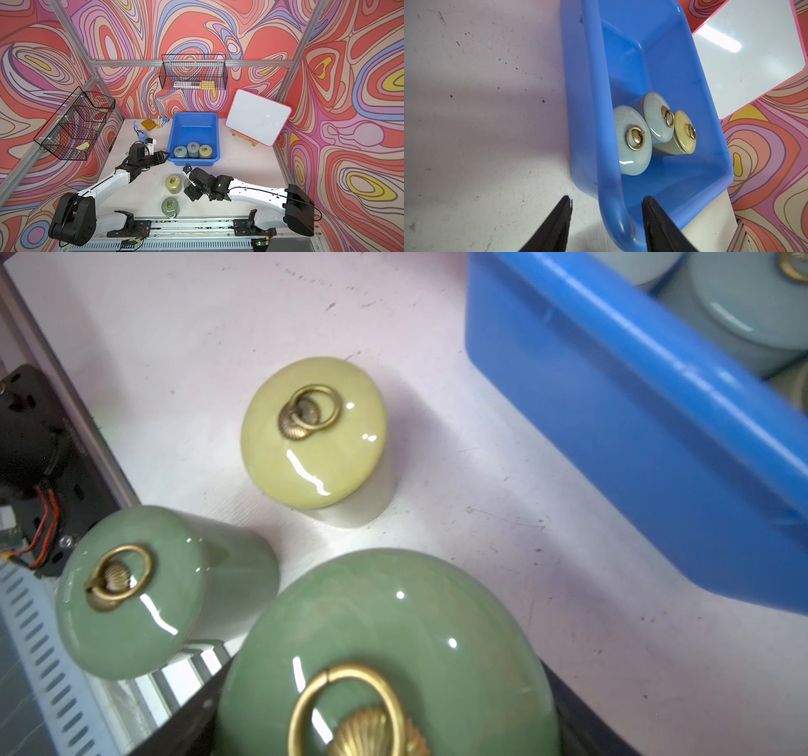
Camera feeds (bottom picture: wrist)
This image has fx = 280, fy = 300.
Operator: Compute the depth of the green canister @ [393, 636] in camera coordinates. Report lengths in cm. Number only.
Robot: 5.9
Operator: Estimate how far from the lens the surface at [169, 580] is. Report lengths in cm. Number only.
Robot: 13.5
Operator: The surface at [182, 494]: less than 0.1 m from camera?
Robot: no
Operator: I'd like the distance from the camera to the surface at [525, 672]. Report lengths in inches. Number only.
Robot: 2.4
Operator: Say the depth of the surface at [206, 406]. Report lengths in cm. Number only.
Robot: 25.8
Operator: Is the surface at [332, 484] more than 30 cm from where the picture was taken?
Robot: no
